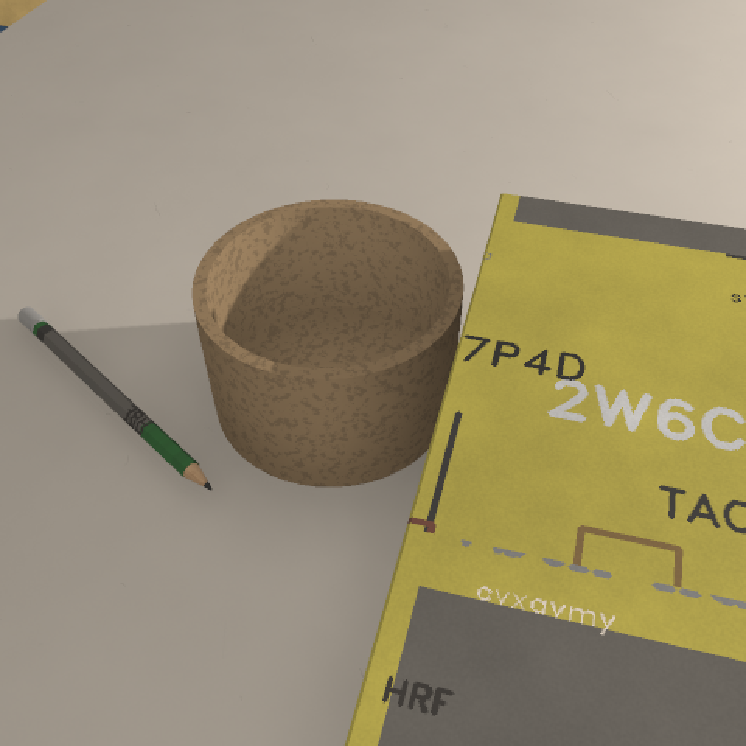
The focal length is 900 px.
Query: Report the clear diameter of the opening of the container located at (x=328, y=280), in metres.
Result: 0.085
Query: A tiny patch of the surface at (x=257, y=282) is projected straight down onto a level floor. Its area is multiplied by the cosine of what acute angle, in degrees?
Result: 89
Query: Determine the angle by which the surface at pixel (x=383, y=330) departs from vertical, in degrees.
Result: 90
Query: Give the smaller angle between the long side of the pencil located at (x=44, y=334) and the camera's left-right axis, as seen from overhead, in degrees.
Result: 45
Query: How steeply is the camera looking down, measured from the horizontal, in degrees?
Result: 47
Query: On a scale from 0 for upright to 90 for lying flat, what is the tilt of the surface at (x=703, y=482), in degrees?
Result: 90
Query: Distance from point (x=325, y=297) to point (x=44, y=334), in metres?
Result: 0.116
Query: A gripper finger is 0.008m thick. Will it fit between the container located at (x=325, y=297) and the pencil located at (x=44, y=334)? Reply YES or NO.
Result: YES
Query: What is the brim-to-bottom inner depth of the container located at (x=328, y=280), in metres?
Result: 0.051
